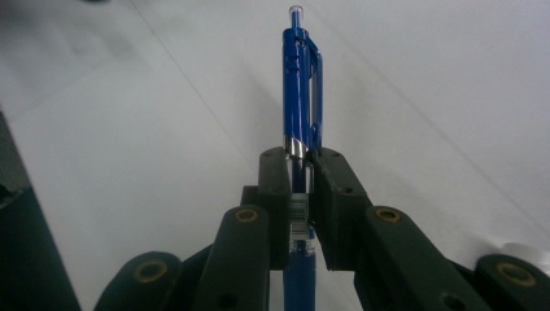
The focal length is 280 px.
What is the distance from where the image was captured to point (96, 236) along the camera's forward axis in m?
0.150

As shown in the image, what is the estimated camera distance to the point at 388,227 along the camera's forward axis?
65 mm

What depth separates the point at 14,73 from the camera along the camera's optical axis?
0.190 metres

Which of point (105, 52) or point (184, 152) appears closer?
point (184, 152)

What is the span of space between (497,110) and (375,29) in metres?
0.084

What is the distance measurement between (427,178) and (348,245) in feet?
0.312

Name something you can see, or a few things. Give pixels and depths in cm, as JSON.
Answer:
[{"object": "blue pen", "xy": [301, 83], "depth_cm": 8.9}]

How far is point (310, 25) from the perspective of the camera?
0.602ft

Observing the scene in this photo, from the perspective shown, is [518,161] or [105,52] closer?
[518,161]

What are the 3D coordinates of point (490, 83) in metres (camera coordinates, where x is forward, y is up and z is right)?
(0.160, 0.041, 0.124)

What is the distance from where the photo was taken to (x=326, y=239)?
3.09 inches

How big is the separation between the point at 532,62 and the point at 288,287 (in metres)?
0.187

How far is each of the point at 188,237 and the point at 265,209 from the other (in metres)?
0.090

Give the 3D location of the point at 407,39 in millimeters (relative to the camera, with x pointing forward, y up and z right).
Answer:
(173, 72, 83)

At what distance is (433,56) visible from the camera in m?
0.168

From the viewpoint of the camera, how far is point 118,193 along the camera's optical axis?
157 millimetres

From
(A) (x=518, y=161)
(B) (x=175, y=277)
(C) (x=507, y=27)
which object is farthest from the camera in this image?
(C) (x=507, y=27)

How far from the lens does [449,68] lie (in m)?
0.165
